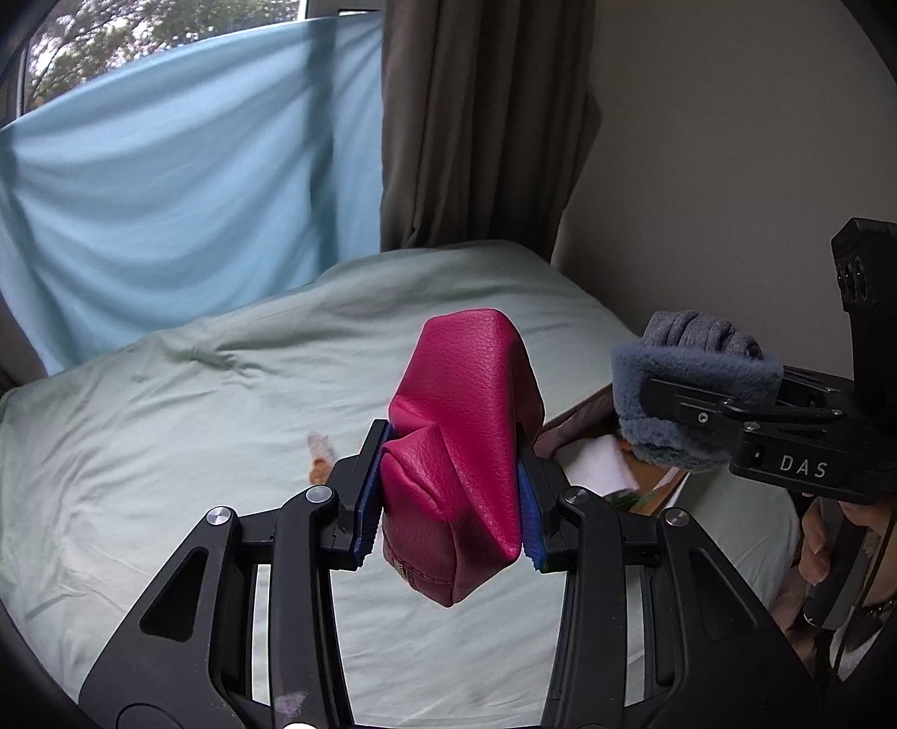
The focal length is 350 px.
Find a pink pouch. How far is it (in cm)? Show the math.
Position in the image: (462, 398)
Edge pixels: (386, 443), (516, 466)
Span in pixels = √((516 − 386)² + (466 − 443)²) = 132 px
Actual span ≈ 3.8 cm
Depth = focal length × actual span ÷ span in pixels = 350 × 3.8 ÷ 132 = 10.1 cm
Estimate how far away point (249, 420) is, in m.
0.46
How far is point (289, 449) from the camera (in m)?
0.44
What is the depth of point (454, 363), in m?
0.11
